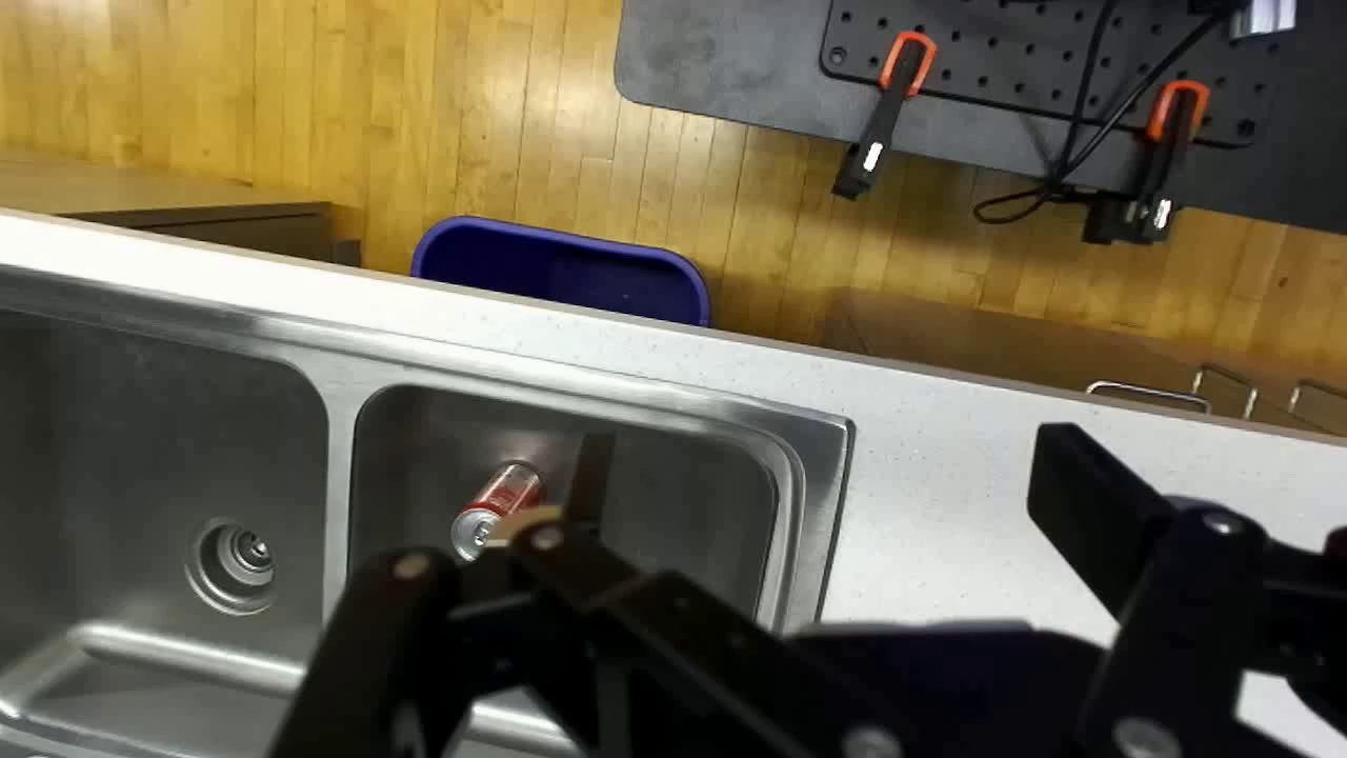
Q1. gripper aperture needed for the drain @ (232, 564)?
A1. approximately 88 mm

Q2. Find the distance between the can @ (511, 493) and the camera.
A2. approximately 751 mm

